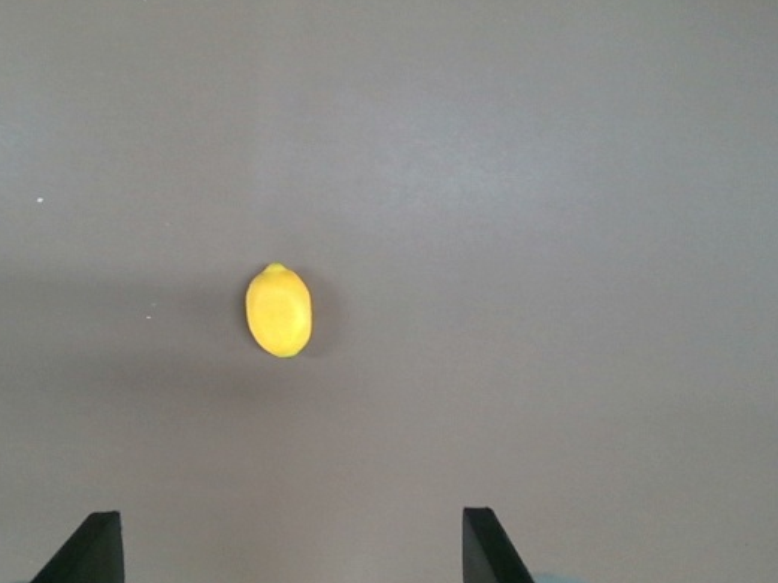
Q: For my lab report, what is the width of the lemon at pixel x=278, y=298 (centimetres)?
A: About 6.1cm
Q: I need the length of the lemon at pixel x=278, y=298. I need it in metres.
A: About 0.089m
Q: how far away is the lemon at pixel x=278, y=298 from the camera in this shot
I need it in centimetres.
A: About 54.1cm
